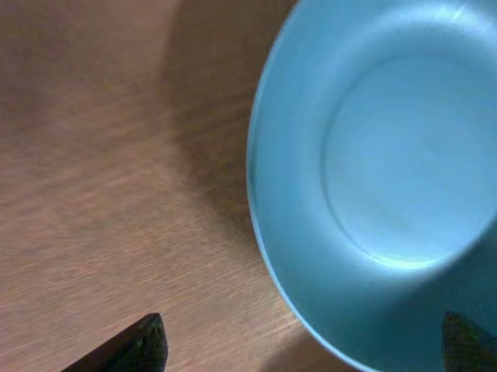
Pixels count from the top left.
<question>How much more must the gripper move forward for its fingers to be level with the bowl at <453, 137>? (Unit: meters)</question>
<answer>Around 0.129 m to go.</answer>
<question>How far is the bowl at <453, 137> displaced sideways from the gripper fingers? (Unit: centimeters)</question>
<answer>About 8.7 cm right, I think.</answer>
